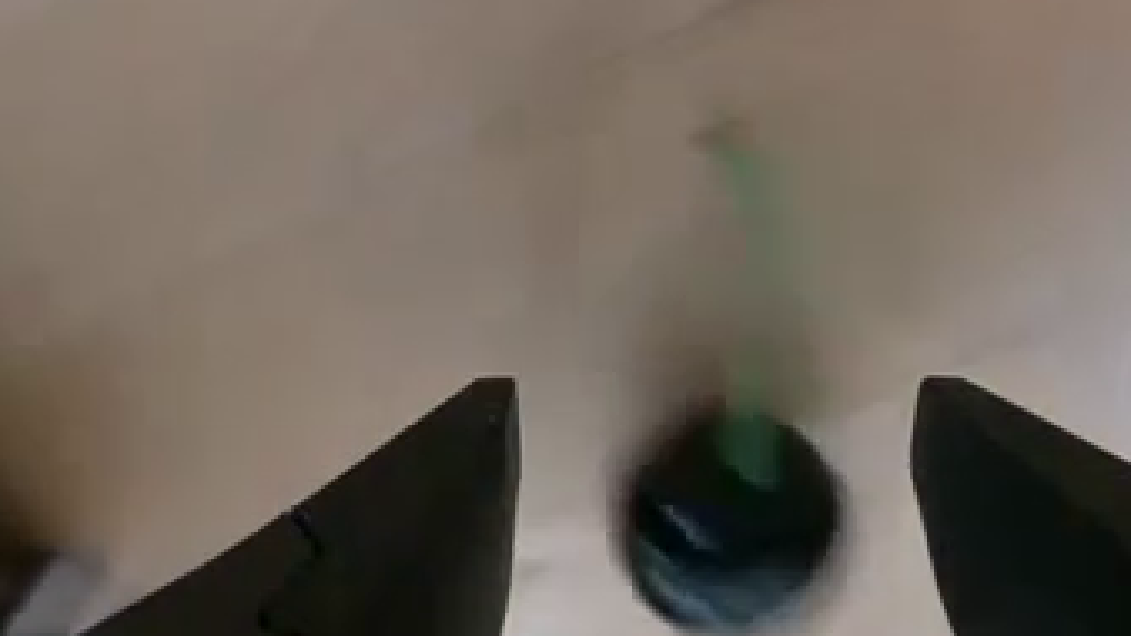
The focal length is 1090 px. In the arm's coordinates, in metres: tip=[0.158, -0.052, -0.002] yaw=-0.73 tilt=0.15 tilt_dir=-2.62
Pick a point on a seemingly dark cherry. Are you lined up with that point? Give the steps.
Seemingly dark cherry: pixel (731, 523)
Where the gripper would land: (686, 368)
Offset right in the image ≈ 0.005 m
Offset up in the image ≈ -0.016 m
Image right, in the arm's axes = (cos(yaw), sin(yaw)) = (cos(-0.73), sin(-0.73)) = (0.745, -0.667)
Image up, in the arm's axes = (-sin(yaw), cos(yaw)) = (0.667, 0.745)
Move = offset right * image right + offset up * image up = 0.005 * (0.745, -0.667) + (-0.016) * (0.667, 0.745) = (-0.007, -0.015) m
Goal = tip + move = (0.158, -0.052) + (-0.007, -0.015) = (0.151, -0.067) m
Distance to move = sqrt((-0.007)^2 + (-0.015)^2) = 0.017 m
Lined up (within 0.02 m)? 0.017 < 0.02, so yes
